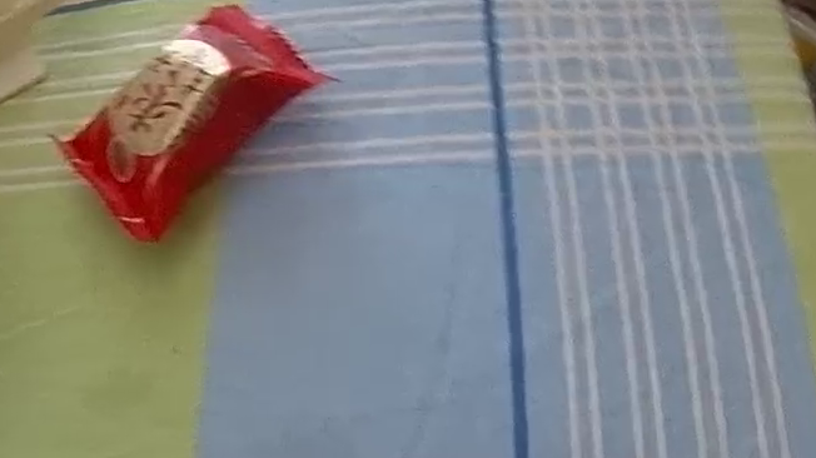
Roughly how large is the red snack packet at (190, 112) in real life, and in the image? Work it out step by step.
Real size ≈ 6.7 cm
Endpoints: (101, 197), (277, 30)
Apparent size = √((277 - 101)² + (197 - 30)²) = 243 px
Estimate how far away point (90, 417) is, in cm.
22.4
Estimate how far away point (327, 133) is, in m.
0.260
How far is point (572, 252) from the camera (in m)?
0.231
